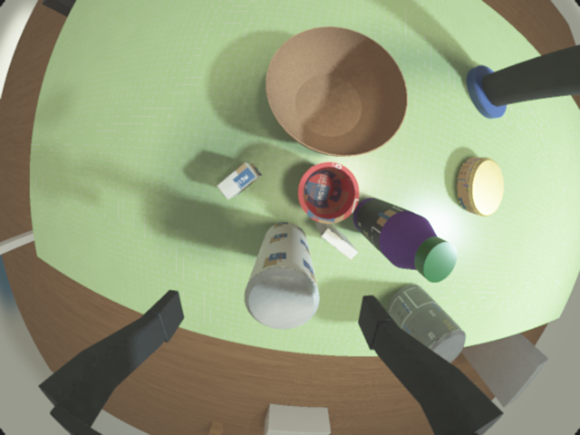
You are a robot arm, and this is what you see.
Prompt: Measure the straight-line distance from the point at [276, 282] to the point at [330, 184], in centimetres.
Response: 15.2

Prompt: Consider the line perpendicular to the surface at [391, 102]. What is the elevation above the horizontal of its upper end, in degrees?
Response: 16

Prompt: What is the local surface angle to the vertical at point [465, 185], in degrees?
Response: 2

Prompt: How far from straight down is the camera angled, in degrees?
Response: 12

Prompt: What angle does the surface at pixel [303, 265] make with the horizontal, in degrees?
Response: 90

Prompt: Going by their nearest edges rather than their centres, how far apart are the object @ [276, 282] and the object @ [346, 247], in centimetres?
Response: 1.7

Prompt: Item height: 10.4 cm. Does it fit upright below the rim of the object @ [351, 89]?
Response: no

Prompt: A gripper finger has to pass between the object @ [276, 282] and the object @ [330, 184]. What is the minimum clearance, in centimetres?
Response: 2.5

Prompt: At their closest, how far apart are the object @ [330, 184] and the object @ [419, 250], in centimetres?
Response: 2.3

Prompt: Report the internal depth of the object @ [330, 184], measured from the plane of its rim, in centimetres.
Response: 6.2

